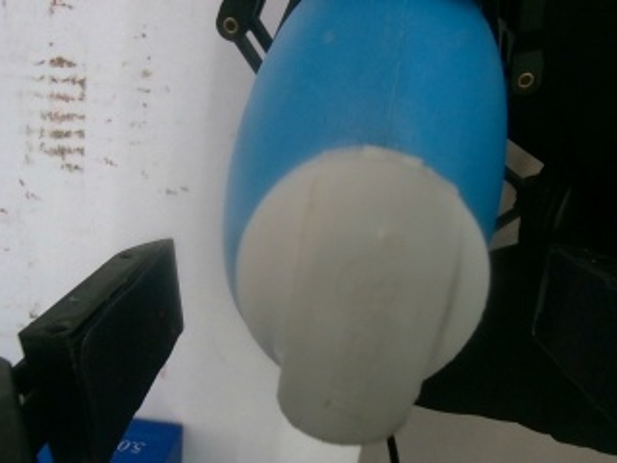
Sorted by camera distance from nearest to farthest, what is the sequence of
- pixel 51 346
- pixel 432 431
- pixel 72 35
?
pixel 51 346, pixel 72 35, pixel 432 431

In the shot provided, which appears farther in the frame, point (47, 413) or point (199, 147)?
point (199, 147)

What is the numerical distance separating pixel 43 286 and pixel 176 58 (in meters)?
0.198

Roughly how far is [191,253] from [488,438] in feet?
3.773

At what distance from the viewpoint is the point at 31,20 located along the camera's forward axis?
0.919 ft

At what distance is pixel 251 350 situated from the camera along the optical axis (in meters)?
0.327

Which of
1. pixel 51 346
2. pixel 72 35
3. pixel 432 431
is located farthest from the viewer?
pixel 432 431

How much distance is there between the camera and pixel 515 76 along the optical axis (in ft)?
0.497

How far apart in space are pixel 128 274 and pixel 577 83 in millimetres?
428

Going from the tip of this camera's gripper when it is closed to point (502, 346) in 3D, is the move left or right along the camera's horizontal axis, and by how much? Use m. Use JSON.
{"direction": "right", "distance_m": 0.190}

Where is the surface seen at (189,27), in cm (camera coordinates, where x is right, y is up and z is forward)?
(-8.0, 13.7, 28.1)

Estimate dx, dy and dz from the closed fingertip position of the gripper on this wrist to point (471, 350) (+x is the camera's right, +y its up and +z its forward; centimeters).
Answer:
(16.1, -11.9, 32.7)

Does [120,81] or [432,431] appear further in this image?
[432,431]

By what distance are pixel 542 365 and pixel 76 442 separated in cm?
45.9

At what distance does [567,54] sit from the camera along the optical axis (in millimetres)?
367

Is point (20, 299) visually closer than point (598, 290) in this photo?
No

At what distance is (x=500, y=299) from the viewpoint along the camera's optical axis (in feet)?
1.439

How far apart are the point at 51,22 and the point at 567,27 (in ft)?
1.342

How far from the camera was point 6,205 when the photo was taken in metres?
0.307

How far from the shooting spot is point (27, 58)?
0.936 feet

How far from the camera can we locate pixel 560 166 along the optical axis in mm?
447

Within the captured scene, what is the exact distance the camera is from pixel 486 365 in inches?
17.22

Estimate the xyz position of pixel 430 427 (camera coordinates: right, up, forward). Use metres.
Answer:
(0.332, -0.530, 1.121)

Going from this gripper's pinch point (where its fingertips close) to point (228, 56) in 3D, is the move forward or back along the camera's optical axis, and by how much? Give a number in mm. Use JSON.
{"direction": "forward", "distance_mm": 172}

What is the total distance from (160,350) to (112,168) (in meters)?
0.246

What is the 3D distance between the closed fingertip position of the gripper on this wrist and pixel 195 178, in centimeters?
21.5

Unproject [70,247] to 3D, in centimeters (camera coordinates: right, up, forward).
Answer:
(-17.8, -1.2, 31.2)
